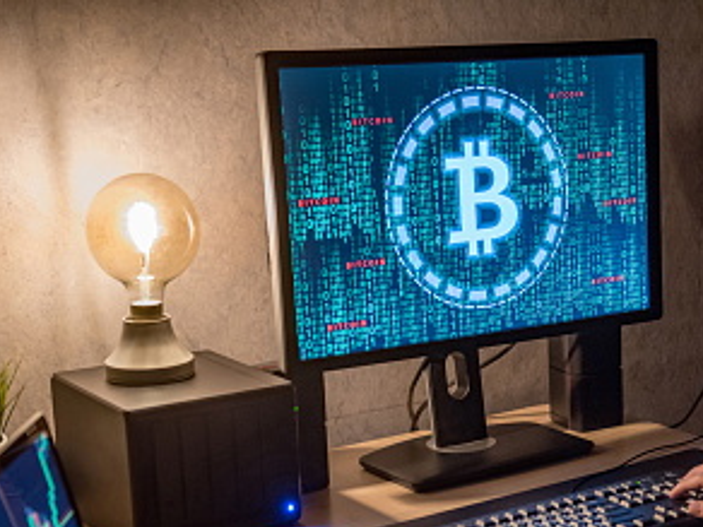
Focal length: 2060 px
Input: How long is the desk lamp in actual size?
[a] 48 centimetres
[b] 33 centimetres
[c] 23 centimetres
[d] 16 centimetres
Output: [c]
Input: Tell me the distance from the viewpoint to the monitor stand.
[a] 244 centimetres
[b] 132 centimetres
[c] 449 centimetres
[d] 72 centimetres
Output: [a]
Input: What's the depth to the desk lamp?
[a] 354 centimetres
[b] 144 centimetres
[c] 226 centimetres
Output: [c]
